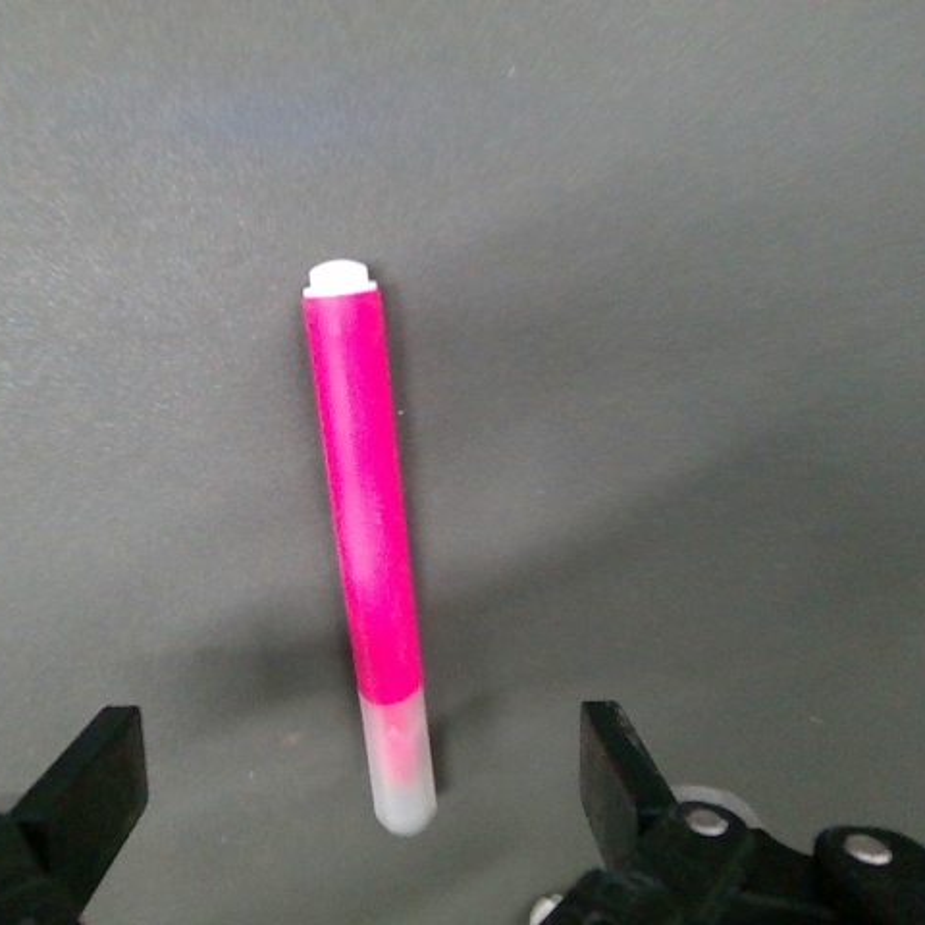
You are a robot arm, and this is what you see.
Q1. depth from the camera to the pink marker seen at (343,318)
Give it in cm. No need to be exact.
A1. It's about 15 centimeters away.

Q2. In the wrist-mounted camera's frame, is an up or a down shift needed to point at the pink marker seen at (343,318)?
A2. Up, in the image.

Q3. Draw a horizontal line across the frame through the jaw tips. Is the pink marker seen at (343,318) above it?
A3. Yes.

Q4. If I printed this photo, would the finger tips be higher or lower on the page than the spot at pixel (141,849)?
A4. The finger tips are higher in the photo.

